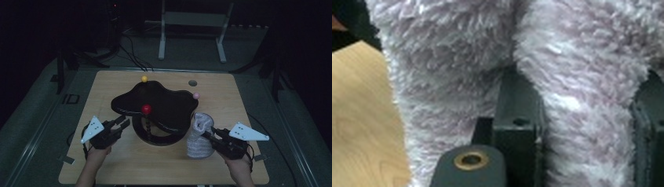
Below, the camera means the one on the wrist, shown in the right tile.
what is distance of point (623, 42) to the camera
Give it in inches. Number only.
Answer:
3.5
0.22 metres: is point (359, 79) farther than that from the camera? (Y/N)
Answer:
Y
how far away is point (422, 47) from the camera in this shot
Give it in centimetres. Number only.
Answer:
9.1
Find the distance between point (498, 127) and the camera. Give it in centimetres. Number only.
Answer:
7.6
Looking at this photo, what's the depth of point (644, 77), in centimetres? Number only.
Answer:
9.2
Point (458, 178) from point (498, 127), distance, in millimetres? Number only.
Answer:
13
